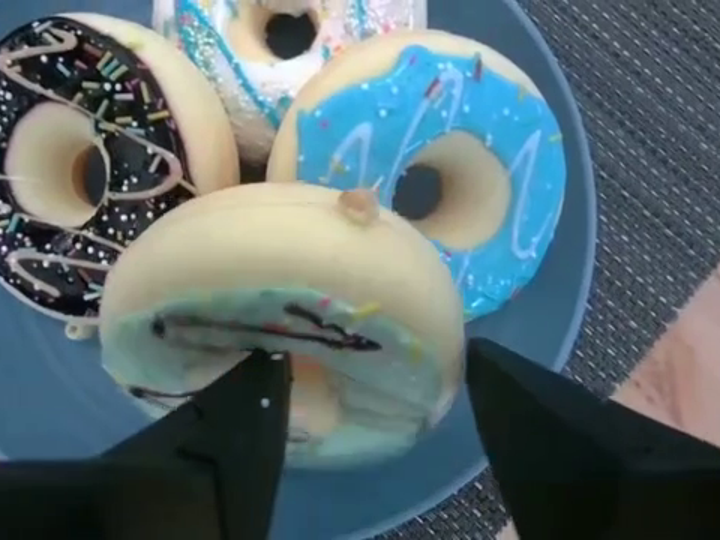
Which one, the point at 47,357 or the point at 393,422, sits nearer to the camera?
the point at 393,422

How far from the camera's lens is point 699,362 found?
17.8 centimetres

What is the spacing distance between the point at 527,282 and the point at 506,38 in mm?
77

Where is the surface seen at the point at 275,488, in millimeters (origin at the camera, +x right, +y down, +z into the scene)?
(-16, 40, 88)

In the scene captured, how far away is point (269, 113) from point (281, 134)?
0.023m

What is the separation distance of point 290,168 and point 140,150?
0.036m

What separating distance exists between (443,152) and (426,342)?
0.052 metres

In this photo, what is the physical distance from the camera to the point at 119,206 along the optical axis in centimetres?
11.8

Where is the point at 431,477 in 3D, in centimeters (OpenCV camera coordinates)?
(1.9, 5.6, 13.3)

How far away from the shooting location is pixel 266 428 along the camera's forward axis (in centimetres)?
8.0

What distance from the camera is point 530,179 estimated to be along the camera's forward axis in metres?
0.129

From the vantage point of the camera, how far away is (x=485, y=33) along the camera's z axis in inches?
6.17

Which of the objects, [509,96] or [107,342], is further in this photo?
[509,96]

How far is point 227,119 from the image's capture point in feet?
0.412

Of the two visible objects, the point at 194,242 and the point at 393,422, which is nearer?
the point at 194,242

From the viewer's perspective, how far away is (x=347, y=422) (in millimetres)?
115

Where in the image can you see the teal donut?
[287, 248]

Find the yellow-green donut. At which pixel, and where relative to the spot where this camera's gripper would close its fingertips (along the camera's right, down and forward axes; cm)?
(288,321), offset (-1.8, -1.0, -1.8)

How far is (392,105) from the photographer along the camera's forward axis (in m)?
0.115
